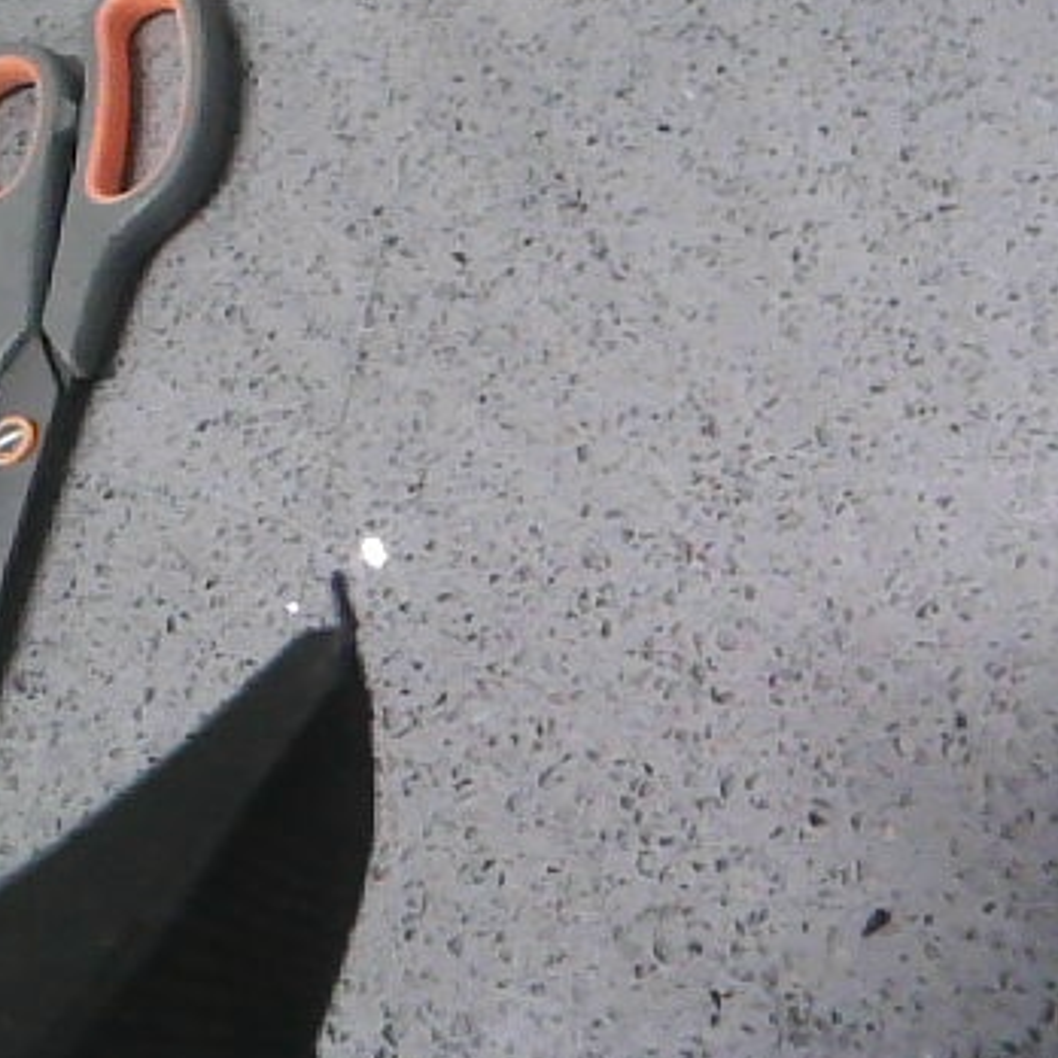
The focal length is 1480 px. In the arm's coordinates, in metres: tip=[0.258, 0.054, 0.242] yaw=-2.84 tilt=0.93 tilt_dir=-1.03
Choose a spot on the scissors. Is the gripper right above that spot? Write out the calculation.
Scissors: at (68, 229)
Going straight down, the gripper lands at: (1010, 942)
Error right in the image ≈ -0.181 m
Error up in the image ≈ 0.155 m
Image right, in the arm's axes = (cos(yaw), sin(yaw)) = (cos(-2.84), sin(-2.84)) = (-0.955, -0.297)
Image up, in the arm's axes = (-sin(yaw), cos(yaw)) = (0.297, -0.955)
Move = error right · image right + error up · image up = -0.181 · (-0.955, -0.297) + 0.155 · (0.297, -0.955) = (0.219, -0.094) m
Goal = tip + move = (0.258, 0.054) + (0.219, -0.094) = (0.477, -0.040) m
Length of the move = √(0.219² + (-0.094)²) = 0.238 m
Lined up (within 0.02 m)? 0.238 ≥ 0.02, so no
